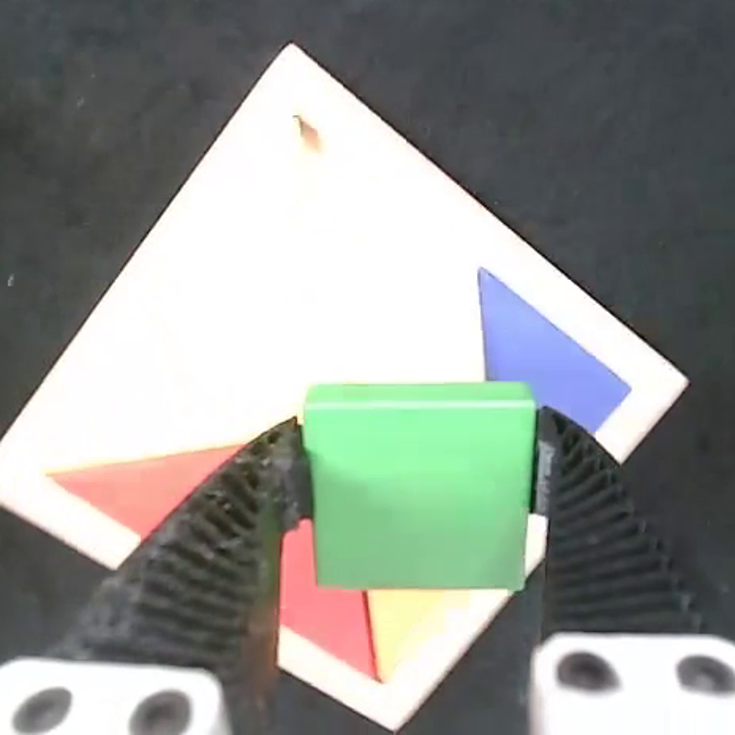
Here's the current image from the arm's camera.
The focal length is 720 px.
The span of the green square from edge to edge is 4.0 centimetres.
Of the green square and the dark blue triangle, the one nearer the lens is the green square.
From the green square seen at column 419, row 490 to the dark blue triangle seen at column 542, row 346 it is 6.1 centimetres.
